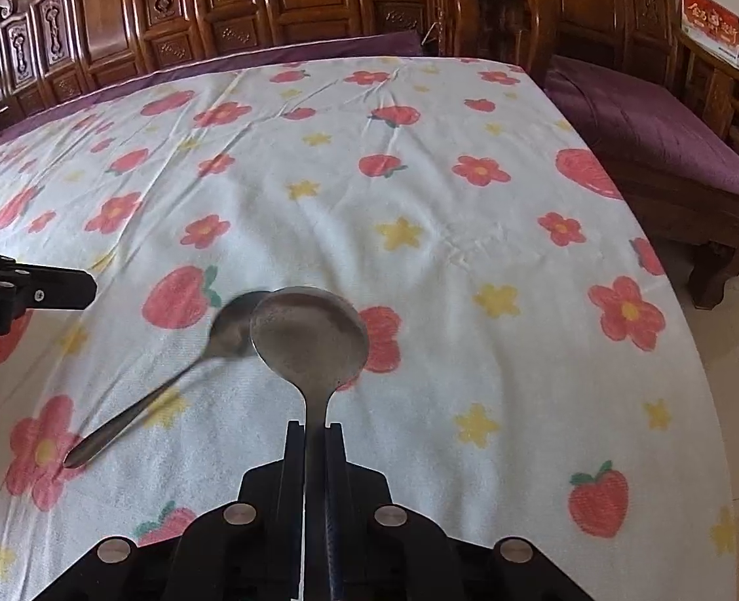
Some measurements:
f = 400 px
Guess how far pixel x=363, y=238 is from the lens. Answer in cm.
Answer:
About 24.9 cm.
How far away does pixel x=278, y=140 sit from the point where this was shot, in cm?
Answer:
It's about 34.2 cm away.
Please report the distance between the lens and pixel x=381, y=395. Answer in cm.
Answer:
Maybe 18.2 cm.
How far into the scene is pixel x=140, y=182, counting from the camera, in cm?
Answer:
Pixel x=140, y=182 sits about 31.9 cm away.
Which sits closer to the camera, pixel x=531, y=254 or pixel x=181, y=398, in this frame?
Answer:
Pixel x=181, y=398 is closest.
